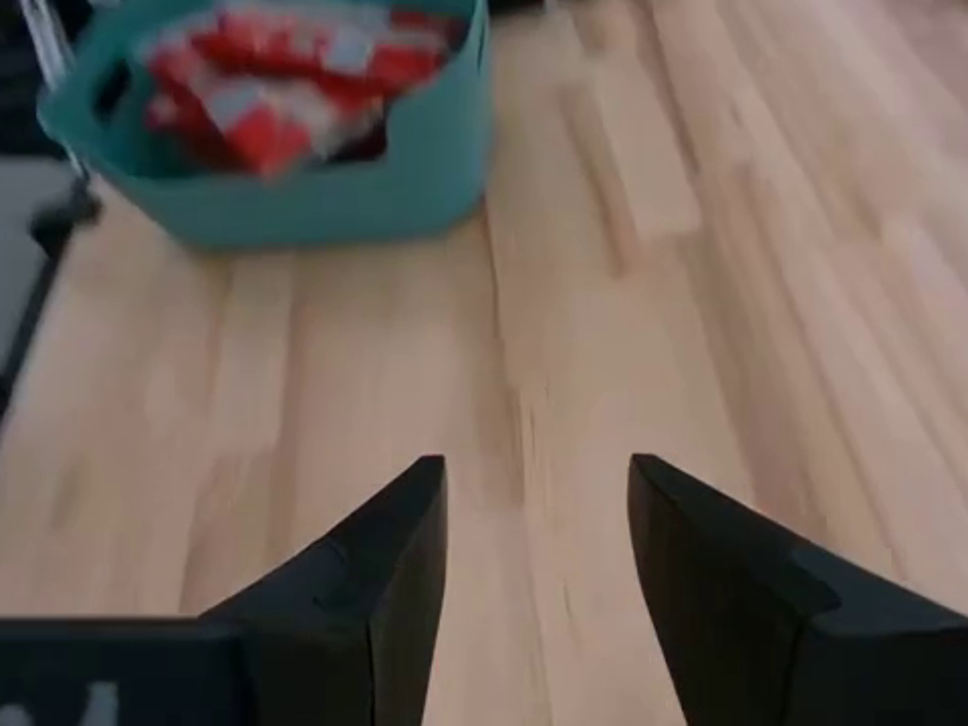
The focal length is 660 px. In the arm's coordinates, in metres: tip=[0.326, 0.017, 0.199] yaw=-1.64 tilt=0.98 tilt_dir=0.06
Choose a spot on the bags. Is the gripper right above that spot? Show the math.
Bags: pixel (277, 91)
Where the gripper would land: (595, 686)
Gap right in the image ≈ -0.162 m
Gap up in the image ≈ 0.324 m
Image right, in the arm's axes = (cos(yaw), sin(yaw)) = (cos(-1.64), sin(-1.64)) = (-0.069, -0.998)
Image up, in the arm's axes = (-sin(yaw), cos(yaw)) = (0.998, -0.069)
Move = gap right · image right + gap up · image up = -0.162 · (-0.069, -0.998) + 0.324 · (0.998, -0.069) = (0.335, 0.139) m
New position = tip + move = (0.326, 0.017) + (0.335, 0.139) = (0.661, 0.156) m
Length of the move = √(0.335² + 0.139²) = 0.363 m
Lined up (within 0.02 m)? 0.363 ≥ 0.02, so no
